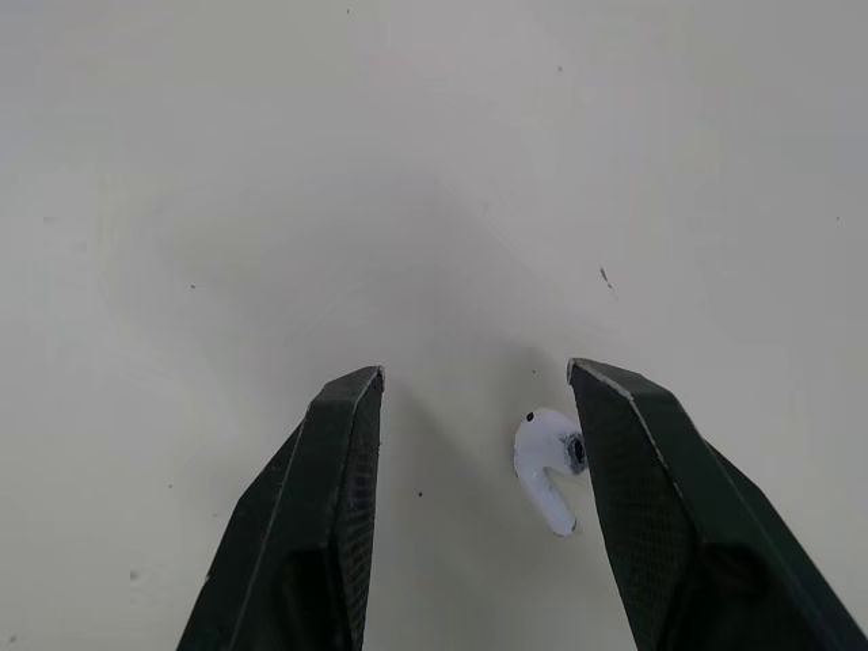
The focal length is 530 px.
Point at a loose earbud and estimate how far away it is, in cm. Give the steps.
Location: (547, 455)
Edges: (546, 518), (553, 410)
Size in pixels = √((553 − 546)² + (518 − 410)²) = 108 px
Physical size ≈ 2.3 cm
Depth = focal length × physical size ÷ size in pixels = 530 × 2.3 ÷ 108 = 11.3 cm
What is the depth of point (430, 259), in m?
0.124
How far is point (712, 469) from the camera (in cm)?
6.4
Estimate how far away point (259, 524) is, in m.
0.063
